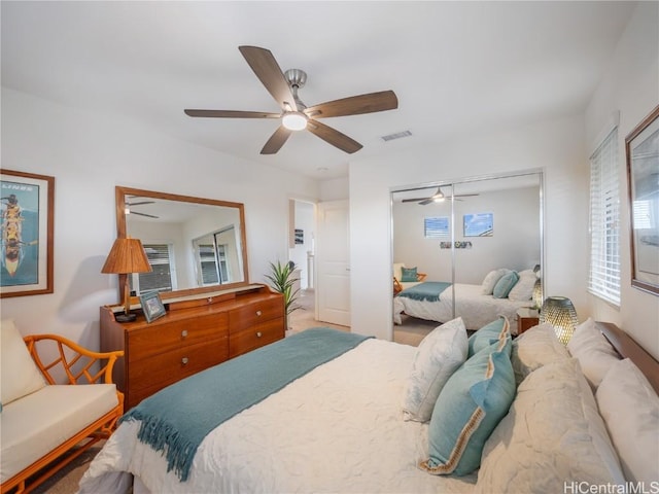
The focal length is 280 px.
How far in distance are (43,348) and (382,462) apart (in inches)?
102

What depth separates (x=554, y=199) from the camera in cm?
273

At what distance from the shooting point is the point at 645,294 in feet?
4.31

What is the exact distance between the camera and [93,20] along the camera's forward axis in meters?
1.48

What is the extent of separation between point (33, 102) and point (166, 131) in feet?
3.03

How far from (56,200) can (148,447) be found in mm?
2067

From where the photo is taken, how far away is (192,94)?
7.11 feet

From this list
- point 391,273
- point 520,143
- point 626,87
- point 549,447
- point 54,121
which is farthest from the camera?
point 391,273

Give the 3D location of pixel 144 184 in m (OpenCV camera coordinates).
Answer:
(-1.80, -0.61, 2.77)

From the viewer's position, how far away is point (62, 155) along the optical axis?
2.26m

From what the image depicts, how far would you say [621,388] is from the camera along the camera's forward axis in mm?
881

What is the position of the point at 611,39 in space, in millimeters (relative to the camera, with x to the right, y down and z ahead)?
(1629, -1200, 1643)

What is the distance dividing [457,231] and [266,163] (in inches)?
103

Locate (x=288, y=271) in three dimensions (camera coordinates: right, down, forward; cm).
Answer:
(-56, 33, 392)

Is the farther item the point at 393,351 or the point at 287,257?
the point at 287,257

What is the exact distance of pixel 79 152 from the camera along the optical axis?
235cm

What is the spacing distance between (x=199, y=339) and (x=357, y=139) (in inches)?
101

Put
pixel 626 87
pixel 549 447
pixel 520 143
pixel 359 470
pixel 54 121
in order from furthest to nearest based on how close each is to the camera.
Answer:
1. pixel 520 143
2. pixel 54 121
3. pixel 626 87
4. pixel 359 470
5. pixel 549 447

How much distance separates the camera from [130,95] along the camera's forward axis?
2.19 meters

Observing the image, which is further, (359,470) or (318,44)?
(318,44)

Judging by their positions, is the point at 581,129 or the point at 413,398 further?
the point at 581,129

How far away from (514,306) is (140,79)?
3853 millimetres

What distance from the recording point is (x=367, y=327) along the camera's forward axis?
152 inches
